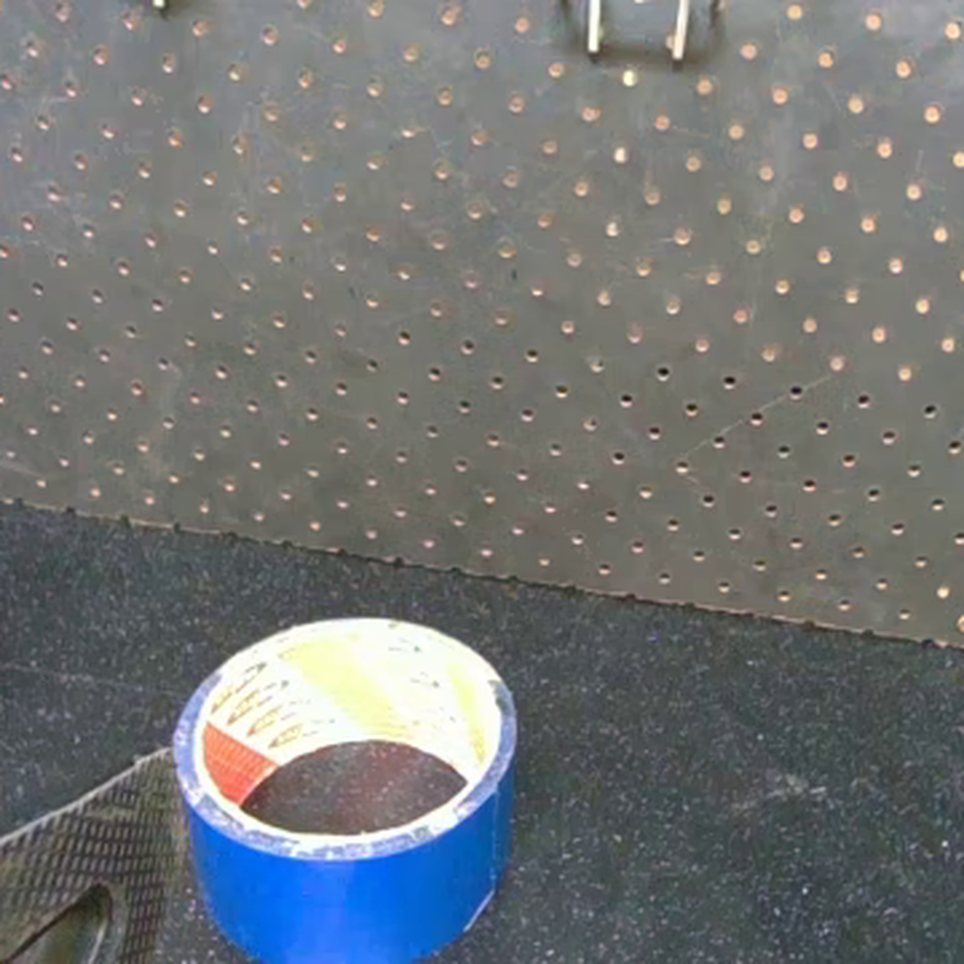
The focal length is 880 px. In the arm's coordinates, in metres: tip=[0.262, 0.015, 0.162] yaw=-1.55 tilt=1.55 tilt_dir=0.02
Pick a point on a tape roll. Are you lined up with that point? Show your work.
Tape roll: at (373, 895)
Spot straight below the gripper: below the picture
Gap right in the picture ≈ -0.045 m
Gap up in the picture ≈ 0.065 m
Picture right, in the arm's axes = (cos(yaw), sin(yaw)) = (cos(-1.55), sin(-1.55)) = (0.021, -1.000)
Picture up, in the arm's axes = (-sin(yaw), cos(yaw)) = (1.000, 0.021)
Move = gap right × picture right + gap up × picture up = -0.045 × (0.021, -1.000) + 0.065 × (1.000, 0.021) = (0.064, 0.046) m
Target = tip + move = (0.262, 0.015) + (0.064, 0.046) = (0.326, 0.061) m
Distance to move = √(0.064² + 0.046²) = 0.079 m
Lined up (within 0.02 m)? 0.079 ≥ 0.02, so no
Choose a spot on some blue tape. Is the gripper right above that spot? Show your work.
Blue tape: at (319, 898)
Spot straight below the gripper: below the picture
Gap right in the picture ≈ -0.057 m
Gap up in the picture ≈ 0.062 m
Picture right, in the arm's axes = (cos(yaw), sin(yaw)) = (cos(-1.55), sin(-1.55)) = (0.021, -1.000)
Picture up, in the arm's axes = (-sin(yaw), cos(yaw)) = (1.000, 0.021)
Move = gap right × picture right + gap up × picture up = -0.057 × (0.021, -1.000) + 0.062 × (1.000, 0.021) = (0.061, 0.058) m
Target = tip + move = (0.262, 0.015) + (0.061, 0.058) = (0.323, 0.073) m
Distance to move = √(0.061² + 0.058²) = 0.084 m
Lined up (within 0.02 m)? 0.084 ≥ 0.02, so no
